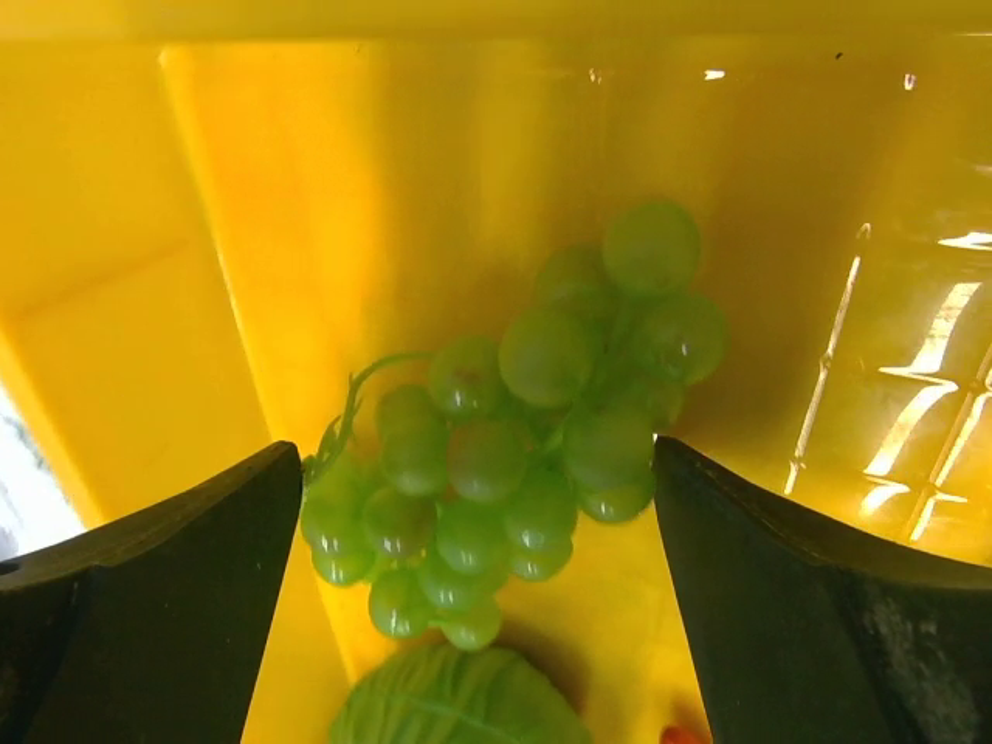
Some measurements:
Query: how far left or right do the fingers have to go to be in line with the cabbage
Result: left by 0.6in
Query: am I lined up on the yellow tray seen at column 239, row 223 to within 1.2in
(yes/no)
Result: no
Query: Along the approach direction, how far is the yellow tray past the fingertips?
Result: 2.2in
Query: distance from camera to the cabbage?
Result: 7.6in
